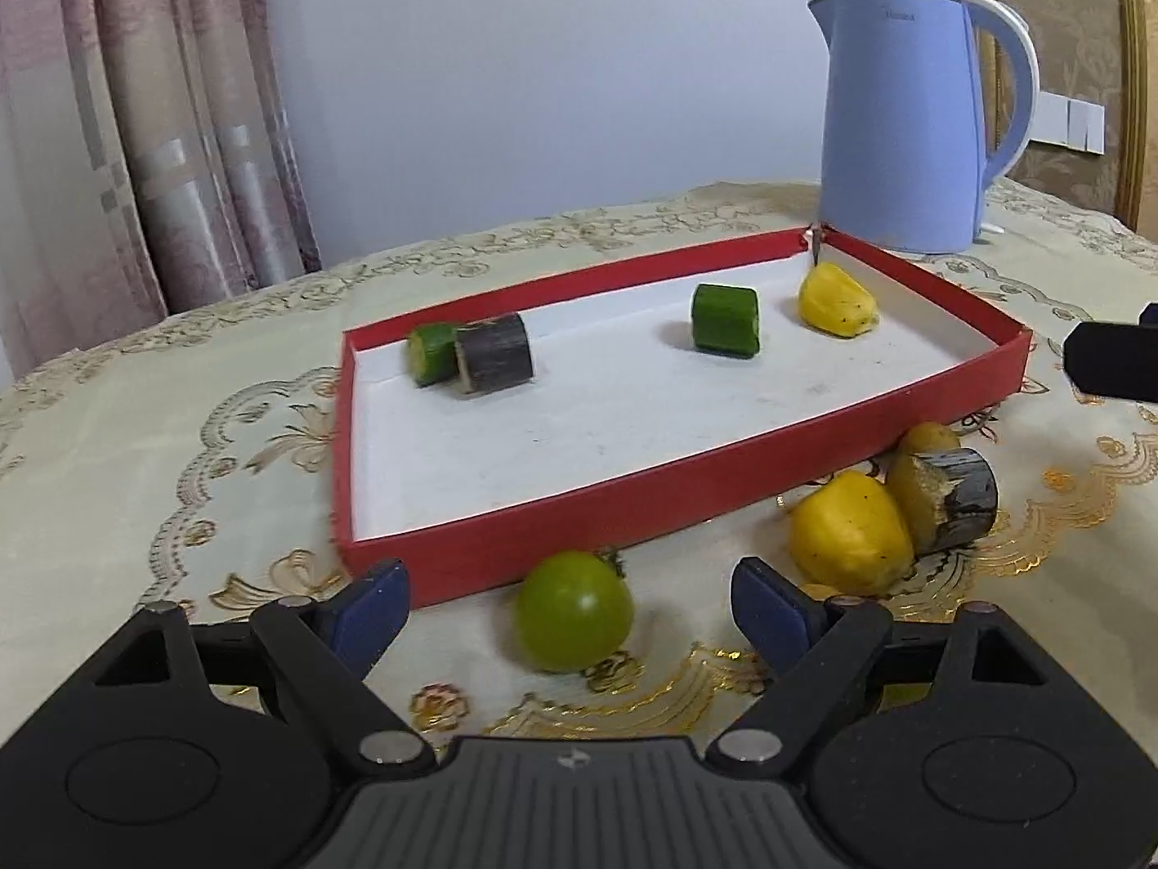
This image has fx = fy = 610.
true width of the green chunk @ (724, 313)	0.035 meters
d(the green chunk @ (724, 313), the blue electric kettle @ (910, 169))	0.270 meters
distance between the yellow fruit @ (851, 542) and the red-rimmed tray @ (633, 435)	0.113 meters
